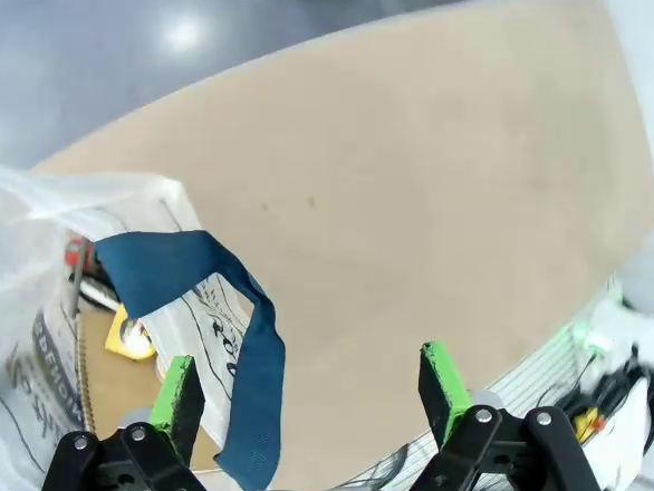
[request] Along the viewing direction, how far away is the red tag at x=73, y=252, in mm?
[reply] 417 millimetres
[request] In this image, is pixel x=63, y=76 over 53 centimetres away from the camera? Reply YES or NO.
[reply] YES
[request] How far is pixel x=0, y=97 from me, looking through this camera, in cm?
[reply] 104.1 centimetres
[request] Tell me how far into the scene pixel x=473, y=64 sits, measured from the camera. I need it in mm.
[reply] 545 millimetres
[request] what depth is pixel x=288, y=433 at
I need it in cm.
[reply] 52.7 centimetres
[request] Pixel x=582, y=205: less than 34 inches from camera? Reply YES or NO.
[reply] YES
